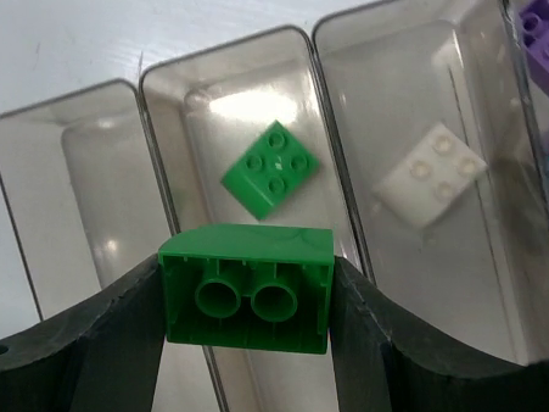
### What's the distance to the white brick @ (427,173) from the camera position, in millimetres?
It's about 238 mm away.

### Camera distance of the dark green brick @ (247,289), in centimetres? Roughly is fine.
13 cm from the camera.

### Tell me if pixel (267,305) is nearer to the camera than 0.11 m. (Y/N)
N

